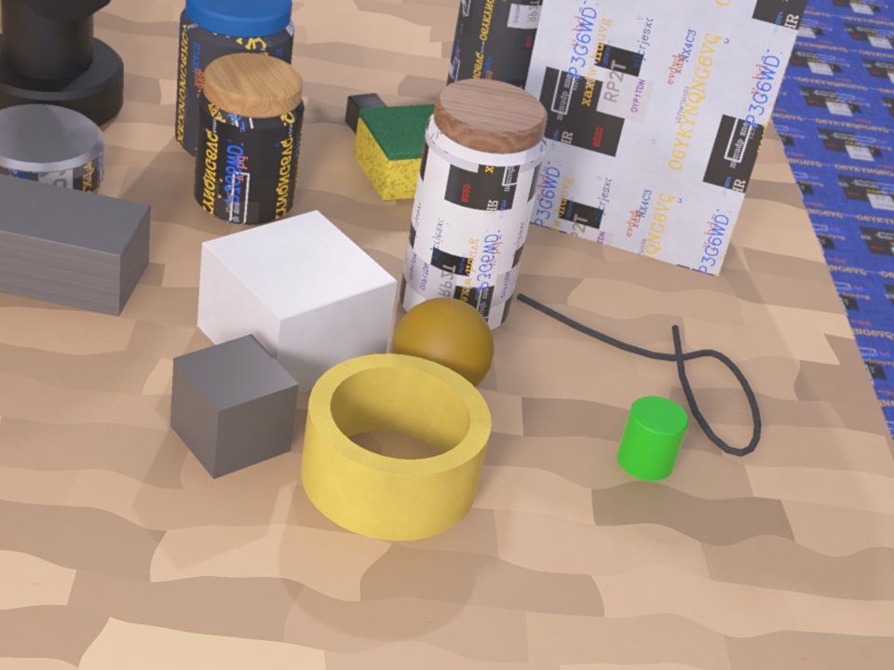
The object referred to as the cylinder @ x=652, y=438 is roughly 4.8 centimeters long.
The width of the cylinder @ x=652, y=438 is 3.3 centimeters.
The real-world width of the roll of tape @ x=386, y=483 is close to 9.5 centimeters.
